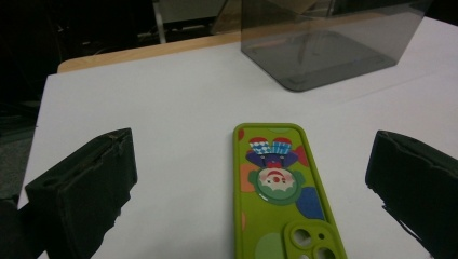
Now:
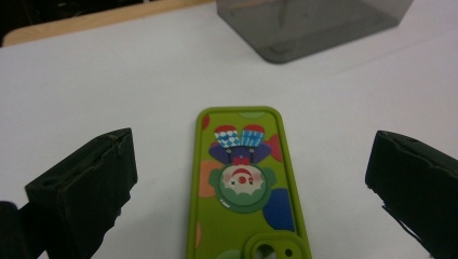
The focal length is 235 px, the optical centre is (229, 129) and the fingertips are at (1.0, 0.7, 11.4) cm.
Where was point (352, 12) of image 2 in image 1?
[357, 53]
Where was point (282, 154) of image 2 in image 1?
[308, 161]
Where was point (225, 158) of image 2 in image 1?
[260, 162]
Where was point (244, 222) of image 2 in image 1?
[281, 212]
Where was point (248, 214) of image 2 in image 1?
[284, 206]
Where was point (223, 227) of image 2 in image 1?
[263, 215]
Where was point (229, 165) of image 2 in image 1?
[264, 168]
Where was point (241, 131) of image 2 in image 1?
[271, 142]
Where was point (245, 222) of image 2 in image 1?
[282, 212]
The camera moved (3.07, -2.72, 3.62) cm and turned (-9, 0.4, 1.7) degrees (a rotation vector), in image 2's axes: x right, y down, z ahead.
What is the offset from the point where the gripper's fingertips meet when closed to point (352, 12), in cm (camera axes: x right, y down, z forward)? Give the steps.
Same point in image 1: (357, 53)
Lens distortion: small, but there's too little parallax to triangulate reliably
Depth by eye: about 26.5 cm
Right of the camera: about 14.1 cm
Down from the camera: about -13.4 cm
From the fingertips = (right, down, depth) - fingertips = (14.1, -13.4, 26.5) - (1.0, 0.7, 11.4) = (13.1, -14.1, 15.1) cm
Between the fingers? no
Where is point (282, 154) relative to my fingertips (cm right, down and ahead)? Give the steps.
Same point in image 1: (308, 161)
Lens distortion: small
Without the rotation = (308, 161) rotated by (9, -0.4, -1.7) degrees = (306, 122)
Disparity in y = 122 - 154 = -32 px
Pixels from centre = 122 - 129 = -7 px
Depth = (focal length * move down - pixels from centre * move ahead) / disparity = (235 * (-2.72) - (-7) * 3.62) / (-32) = (-639.2 - (-25.34)) / (-32) = -613.86 / (-32) = 19.2 cm
Right of the camera = (x - centre x) * depth / focal length = (282 - 229) * 19.2 / 235 = 4.3 cm
Down from the camera = (y - centre y) * depth / focal length = (154 - 129) * 19.2 / 235 = 2.0 cm
From the fingertips = (right, down, depth) - fingertips = (4.3, 2.0, 19.2) - (1.0, 0.7, 11.4) = (3.3, 1.3, 7.8) cm
Between the fingers? no
